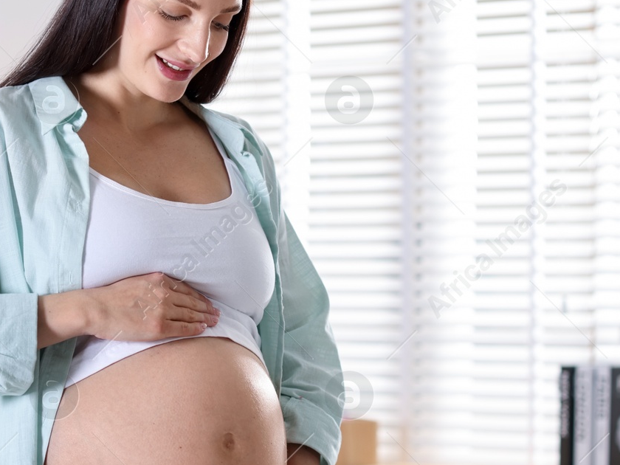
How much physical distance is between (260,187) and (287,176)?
1.51 meters

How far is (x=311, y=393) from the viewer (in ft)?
3.47

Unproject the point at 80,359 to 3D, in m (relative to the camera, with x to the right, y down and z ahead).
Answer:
(-0.22, 0.12, 0.87)

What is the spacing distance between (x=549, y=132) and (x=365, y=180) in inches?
18.7

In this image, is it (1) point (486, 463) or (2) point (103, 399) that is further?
(1) point (486, 463)

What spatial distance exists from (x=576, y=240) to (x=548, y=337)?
252 millimetres

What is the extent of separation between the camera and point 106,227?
866 millimetres

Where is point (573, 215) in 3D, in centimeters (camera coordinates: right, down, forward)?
(65, -4, 241)

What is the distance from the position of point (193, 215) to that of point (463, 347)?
1.66m

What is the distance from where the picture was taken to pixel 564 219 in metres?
2.41

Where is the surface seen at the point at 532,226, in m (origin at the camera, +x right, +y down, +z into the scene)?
(0.56, -0.02, 2.42)

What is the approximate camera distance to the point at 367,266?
2.51 metres

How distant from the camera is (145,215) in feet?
2.89

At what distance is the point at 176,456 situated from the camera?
869mm

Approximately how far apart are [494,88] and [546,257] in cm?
45

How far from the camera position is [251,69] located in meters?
2.57

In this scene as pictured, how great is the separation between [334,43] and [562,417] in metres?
1.12

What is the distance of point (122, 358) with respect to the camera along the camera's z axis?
2.84 ft

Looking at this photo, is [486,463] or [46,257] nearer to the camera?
[46,257]

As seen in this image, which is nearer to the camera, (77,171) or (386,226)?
(77,171)

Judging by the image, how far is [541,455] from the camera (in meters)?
2.40
